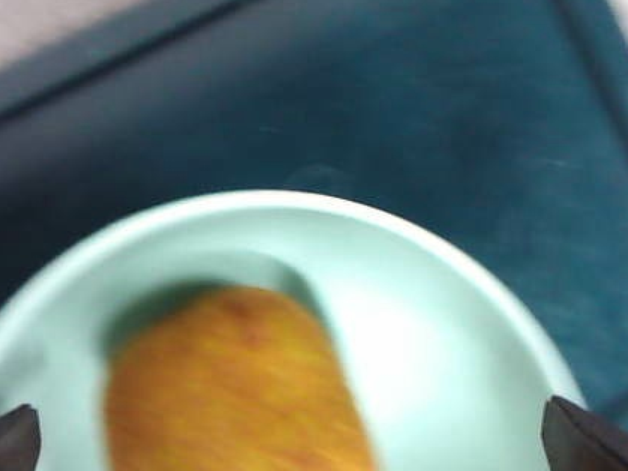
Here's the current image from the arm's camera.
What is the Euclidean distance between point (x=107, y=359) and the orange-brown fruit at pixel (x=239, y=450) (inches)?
About 1.5 inches, straight-line.
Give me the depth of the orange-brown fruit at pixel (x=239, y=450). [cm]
It's about 13.2 centimetres away.
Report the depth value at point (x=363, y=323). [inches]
Somewhere near 6.5 inches.
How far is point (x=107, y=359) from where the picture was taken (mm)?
About 150 millimetres from the camera.
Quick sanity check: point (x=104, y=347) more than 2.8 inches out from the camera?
yes
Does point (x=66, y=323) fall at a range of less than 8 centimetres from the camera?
no
